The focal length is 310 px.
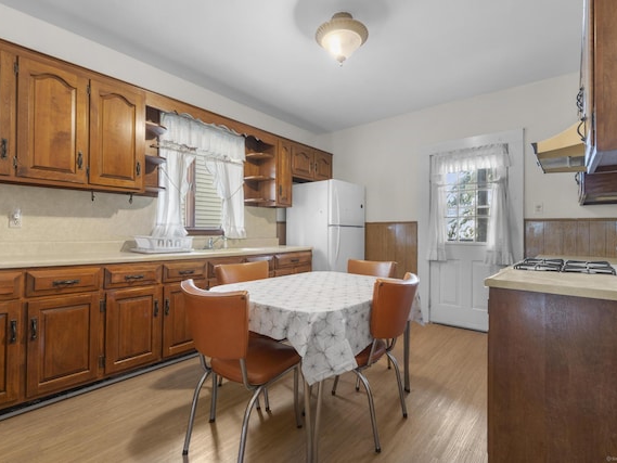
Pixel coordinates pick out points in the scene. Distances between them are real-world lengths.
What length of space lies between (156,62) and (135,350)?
249 centimetres

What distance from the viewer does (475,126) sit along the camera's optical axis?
11.5 feet

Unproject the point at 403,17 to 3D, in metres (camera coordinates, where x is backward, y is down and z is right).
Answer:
(-2.22, -1.54, 0.69)

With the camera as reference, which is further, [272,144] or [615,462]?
[272,144]

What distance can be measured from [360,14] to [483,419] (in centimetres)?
273

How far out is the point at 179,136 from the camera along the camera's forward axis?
300 cm

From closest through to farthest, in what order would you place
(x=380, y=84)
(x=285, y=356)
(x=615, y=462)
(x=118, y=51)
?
1. (x=615, y=462)
2. (x=285, y=356)
3. (x=118, y=51)
4. (x=380, y=84)

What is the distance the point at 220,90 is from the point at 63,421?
3081 millimetres

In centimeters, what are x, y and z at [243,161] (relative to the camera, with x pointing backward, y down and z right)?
(-364, -82, -75)

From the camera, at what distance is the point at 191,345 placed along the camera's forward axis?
2677 mm

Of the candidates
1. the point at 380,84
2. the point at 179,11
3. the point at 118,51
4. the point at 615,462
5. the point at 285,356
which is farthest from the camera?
the point at 380,84

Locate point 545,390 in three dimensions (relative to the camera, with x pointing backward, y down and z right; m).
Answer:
(-1.13, 0.59, 0.88)

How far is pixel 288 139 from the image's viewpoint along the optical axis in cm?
402

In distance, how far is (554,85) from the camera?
302 centimetres

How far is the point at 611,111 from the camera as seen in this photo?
984 mm

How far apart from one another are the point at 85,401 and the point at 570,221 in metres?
4.20

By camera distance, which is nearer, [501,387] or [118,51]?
[501,387]

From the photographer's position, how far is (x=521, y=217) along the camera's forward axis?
3.14m

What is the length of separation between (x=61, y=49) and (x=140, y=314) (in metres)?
2.06

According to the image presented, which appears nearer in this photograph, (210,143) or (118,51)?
(118,51)

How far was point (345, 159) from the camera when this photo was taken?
4631mm

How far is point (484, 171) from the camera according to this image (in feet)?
11.2

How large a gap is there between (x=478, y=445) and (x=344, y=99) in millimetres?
3383
